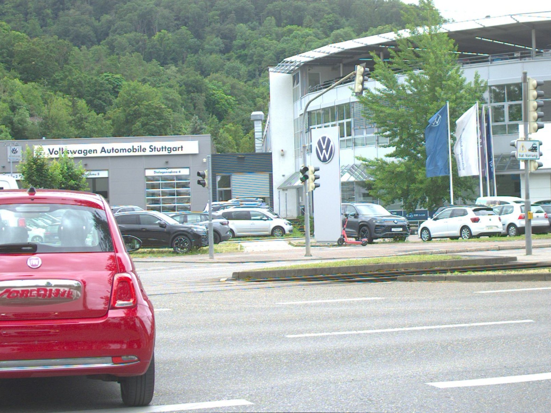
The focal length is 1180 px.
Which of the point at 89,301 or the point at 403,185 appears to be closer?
the point at 89,301

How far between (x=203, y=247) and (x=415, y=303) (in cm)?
2715

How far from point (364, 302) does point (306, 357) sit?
5250mm

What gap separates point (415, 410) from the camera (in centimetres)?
822

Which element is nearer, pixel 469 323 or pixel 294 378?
pixel 294 378

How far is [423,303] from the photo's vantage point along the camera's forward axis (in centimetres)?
1568

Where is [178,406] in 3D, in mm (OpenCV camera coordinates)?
(-685, 1413, 8386)

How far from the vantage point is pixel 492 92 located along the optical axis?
69.6 metres

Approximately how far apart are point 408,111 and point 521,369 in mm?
58313

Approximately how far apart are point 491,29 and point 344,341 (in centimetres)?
6842

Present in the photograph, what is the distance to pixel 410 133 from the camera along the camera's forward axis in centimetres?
6893

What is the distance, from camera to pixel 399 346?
1138 cm

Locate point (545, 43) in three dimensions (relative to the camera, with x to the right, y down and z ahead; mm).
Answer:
(17359, -10438, 75749)

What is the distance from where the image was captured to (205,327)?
13.0 m

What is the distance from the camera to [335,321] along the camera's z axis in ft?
44.7

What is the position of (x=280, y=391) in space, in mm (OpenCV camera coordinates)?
(37, 1405, 9044)

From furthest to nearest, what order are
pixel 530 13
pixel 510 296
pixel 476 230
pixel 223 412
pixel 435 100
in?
pixel 530 13
pixel 435 100
pixel 476 230
pixel 510 296
pixel 223 412

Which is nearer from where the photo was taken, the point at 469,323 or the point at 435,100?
the point at 469,323

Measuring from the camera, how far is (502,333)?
40.6 feet

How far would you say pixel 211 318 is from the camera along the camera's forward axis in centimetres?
1401

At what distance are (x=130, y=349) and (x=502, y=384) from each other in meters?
3.36

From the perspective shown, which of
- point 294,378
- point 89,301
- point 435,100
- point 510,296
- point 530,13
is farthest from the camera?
point 530,13

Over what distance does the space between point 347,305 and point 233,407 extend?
712cm
